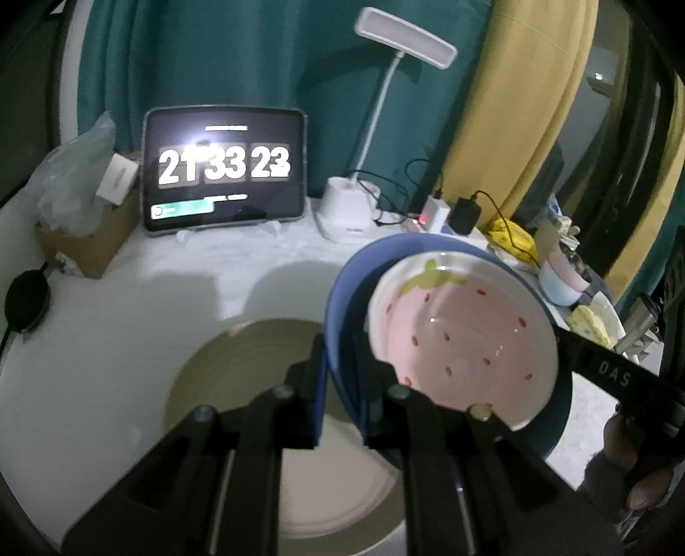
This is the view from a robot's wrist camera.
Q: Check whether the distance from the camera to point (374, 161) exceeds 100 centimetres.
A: No.
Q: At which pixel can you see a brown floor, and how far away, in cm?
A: I don't see the brown floor anywhere in the frame.
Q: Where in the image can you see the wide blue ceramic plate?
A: (342, 299)
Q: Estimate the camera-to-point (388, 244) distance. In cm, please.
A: Looking through the camera, point (388, 244) is about 16.9 centimetres away.
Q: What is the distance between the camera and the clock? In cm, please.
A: The camera sees the clock at a depth of 31.8 centimetres.
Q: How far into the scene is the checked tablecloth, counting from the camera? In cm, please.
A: I can't spot any checked tablecloth.
